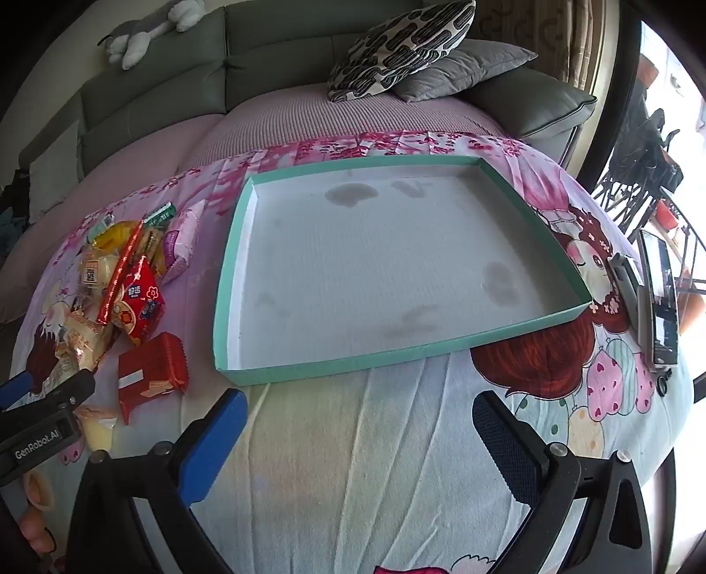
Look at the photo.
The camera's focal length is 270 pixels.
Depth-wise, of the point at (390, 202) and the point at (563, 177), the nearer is the point at (390, 202).
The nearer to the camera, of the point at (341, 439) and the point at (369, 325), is the point at (341, 439).
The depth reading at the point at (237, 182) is 32.0 cm.
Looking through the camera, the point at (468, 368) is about 17.7 cm away.
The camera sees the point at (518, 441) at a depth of 6.9 cm.
